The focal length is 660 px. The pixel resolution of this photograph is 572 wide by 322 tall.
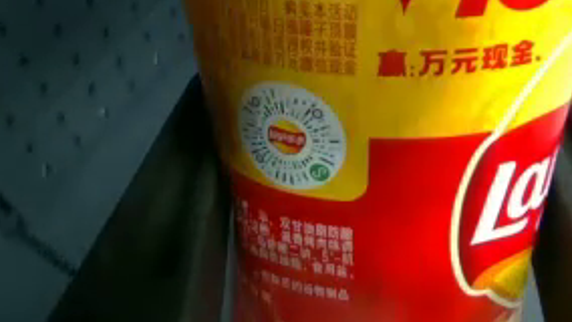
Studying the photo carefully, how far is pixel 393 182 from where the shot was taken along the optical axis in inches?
3.19

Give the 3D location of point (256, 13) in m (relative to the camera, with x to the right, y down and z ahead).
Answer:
(-0.003, -0.017, 0.075)

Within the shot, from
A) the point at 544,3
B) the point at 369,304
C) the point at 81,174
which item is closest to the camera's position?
the point at 544,3

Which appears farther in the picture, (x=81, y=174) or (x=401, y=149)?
(x=81, y=174)

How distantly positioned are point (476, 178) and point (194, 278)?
3.7 cm

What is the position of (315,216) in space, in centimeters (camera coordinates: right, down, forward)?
(0.4, 0.7, 8.7)

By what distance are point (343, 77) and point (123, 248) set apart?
0.036 m

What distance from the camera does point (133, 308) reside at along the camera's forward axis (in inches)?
3.06

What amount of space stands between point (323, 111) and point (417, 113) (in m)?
0.011

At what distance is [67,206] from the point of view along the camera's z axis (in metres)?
0.419

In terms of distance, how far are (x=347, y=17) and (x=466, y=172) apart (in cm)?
2.5

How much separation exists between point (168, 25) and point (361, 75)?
38.6cm

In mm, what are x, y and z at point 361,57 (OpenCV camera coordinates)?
(9, -12, 73)

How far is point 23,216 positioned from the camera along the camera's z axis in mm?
407

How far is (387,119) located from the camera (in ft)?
0.251

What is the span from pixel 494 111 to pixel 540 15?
0.013 m

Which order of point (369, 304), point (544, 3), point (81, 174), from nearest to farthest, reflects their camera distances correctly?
1. point (544, 3)
2. point (369, 304)
3. point (81, 174)

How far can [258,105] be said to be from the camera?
8.2 cm

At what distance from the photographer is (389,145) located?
0.078 m

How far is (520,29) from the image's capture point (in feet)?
0.236

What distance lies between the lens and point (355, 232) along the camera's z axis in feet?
0.283

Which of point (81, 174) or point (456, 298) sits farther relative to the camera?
point (81, 174)
